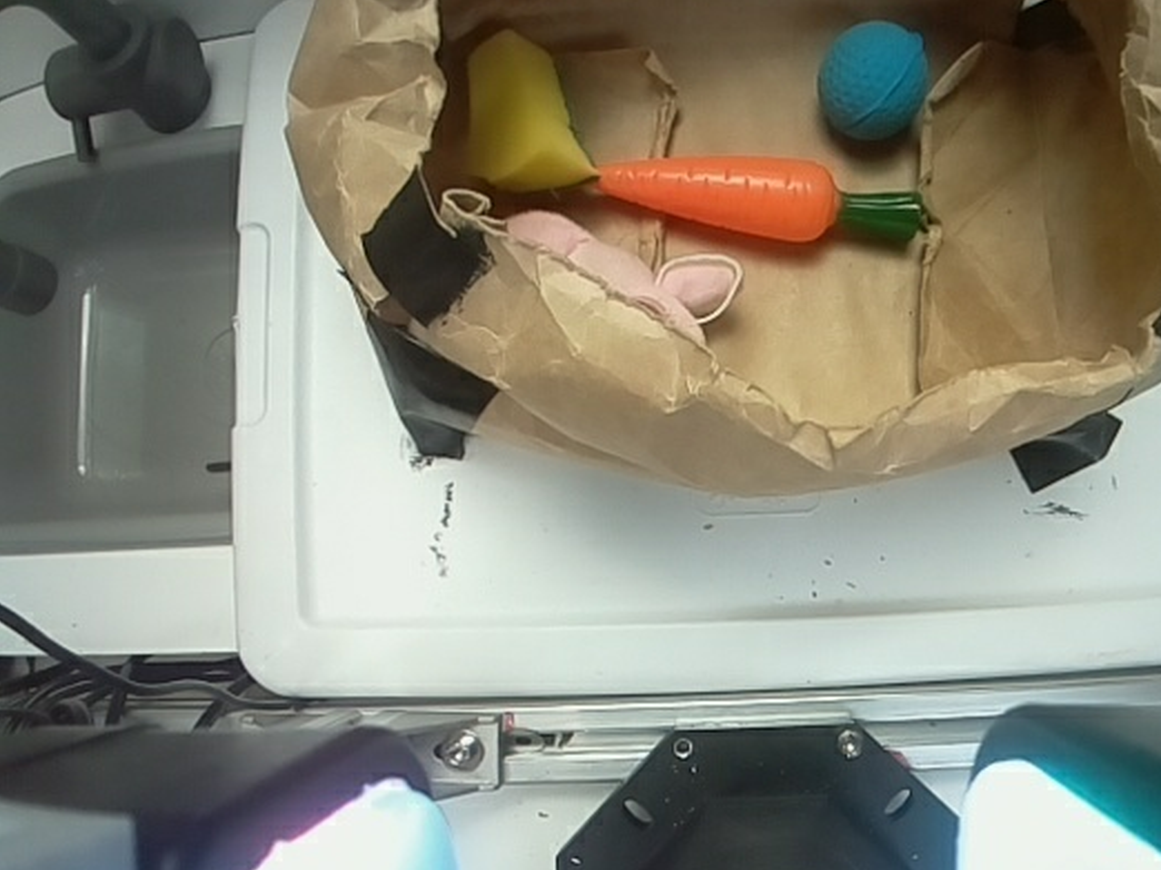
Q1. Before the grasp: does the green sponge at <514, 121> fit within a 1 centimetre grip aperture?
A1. No.

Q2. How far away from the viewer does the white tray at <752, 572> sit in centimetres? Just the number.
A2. 27.4

